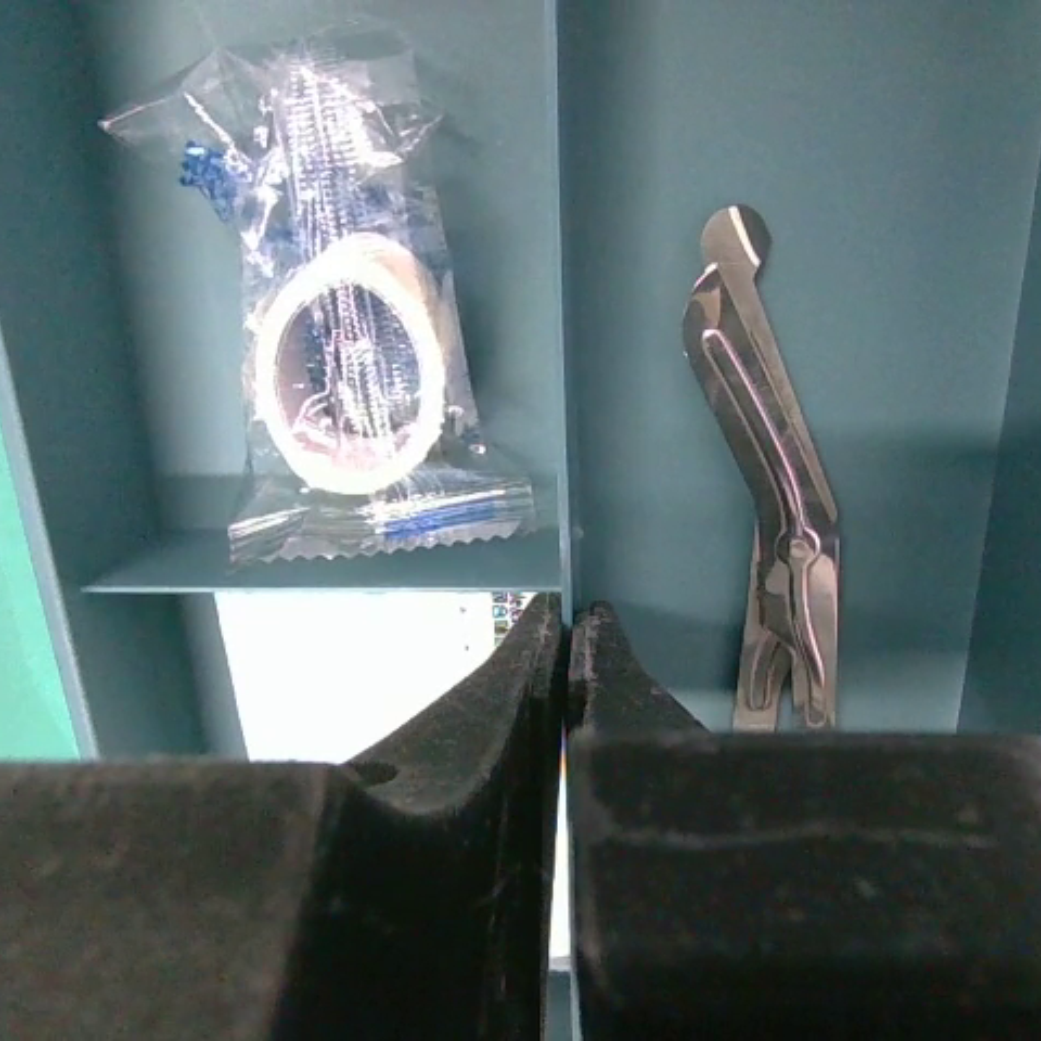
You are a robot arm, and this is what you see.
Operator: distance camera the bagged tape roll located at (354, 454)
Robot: ~126mm
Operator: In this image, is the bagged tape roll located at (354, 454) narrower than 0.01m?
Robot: no
